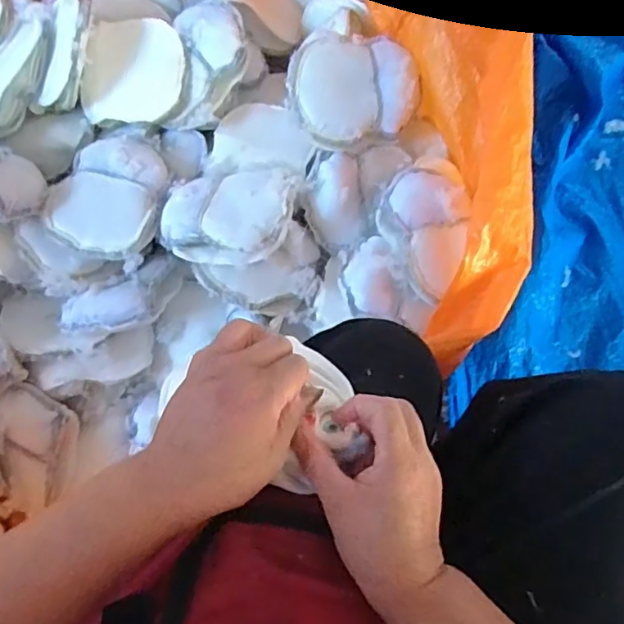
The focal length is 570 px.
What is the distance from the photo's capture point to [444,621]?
1.080 ft

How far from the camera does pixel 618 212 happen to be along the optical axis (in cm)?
91.4

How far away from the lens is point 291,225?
0.696m

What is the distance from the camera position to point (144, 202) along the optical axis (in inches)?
28.48

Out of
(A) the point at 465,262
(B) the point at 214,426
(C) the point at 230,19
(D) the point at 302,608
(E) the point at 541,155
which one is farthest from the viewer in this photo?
(E) the point at 541,155

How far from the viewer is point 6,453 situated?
2.370 feet

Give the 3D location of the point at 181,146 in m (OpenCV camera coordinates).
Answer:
(-0.180, -0.228, 0.788)

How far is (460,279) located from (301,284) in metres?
0.196

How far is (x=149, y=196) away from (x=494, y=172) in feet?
1.372

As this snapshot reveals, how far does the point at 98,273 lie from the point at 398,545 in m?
0.536

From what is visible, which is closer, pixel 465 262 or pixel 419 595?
pixel 419 595

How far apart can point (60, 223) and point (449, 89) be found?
51.7cm

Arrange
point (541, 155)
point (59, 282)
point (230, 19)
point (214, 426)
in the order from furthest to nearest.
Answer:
point (541, 155), point (230, 19), point (59, 282), point (214, 426)

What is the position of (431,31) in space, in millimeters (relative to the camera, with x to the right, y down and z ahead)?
(150, -350, 714)

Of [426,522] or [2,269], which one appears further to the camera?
[2,269]

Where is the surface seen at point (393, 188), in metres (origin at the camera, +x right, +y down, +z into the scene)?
(0.104, -0.157, 0.728)

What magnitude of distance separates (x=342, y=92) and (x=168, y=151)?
24.7cm

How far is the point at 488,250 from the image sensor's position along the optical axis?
0.604 metres

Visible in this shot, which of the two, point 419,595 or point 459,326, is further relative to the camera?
point 459,326

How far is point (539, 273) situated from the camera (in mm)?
824

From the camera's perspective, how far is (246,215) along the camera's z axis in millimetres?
701

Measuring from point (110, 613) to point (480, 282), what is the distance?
1.522 ft

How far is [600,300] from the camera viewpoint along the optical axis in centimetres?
85.5
